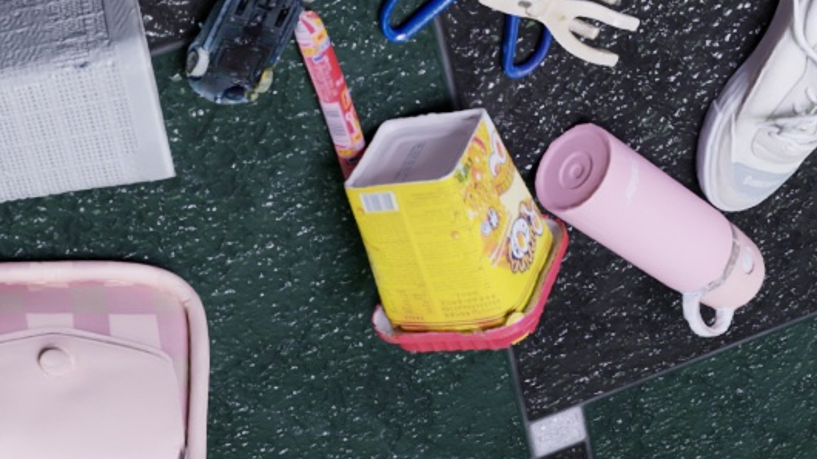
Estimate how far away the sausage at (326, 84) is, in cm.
86.1
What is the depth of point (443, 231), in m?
0.828
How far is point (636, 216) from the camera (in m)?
0.953
